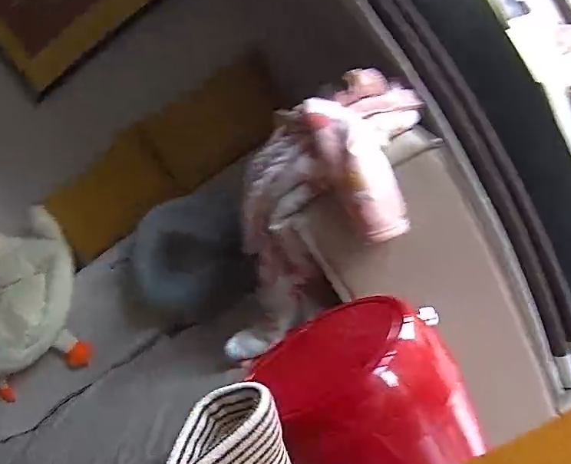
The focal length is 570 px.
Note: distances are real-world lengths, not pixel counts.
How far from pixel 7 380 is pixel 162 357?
66.3 cm

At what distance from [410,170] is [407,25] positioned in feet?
1.036

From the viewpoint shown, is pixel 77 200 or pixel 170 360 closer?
pixel 170 360

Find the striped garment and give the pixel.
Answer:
[229,445]

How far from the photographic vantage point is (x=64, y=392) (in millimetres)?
1564

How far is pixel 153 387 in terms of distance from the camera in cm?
115.0

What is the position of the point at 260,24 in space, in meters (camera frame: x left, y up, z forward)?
(0.048, 0.597, 1.571)

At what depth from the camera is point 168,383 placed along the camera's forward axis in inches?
44.37

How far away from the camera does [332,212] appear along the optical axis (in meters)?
0.808

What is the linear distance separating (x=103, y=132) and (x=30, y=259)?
452mm

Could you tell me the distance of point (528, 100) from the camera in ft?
4.128

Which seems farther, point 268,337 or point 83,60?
point 83,60

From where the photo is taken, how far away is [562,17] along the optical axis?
3491mm

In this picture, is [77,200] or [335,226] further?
[77,200]

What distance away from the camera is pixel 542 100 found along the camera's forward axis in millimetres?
1267

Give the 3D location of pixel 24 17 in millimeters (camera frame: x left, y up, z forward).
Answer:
(762, 711, 1575)

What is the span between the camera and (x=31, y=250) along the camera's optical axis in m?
1.628

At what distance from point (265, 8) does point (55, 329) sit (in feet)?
3.627
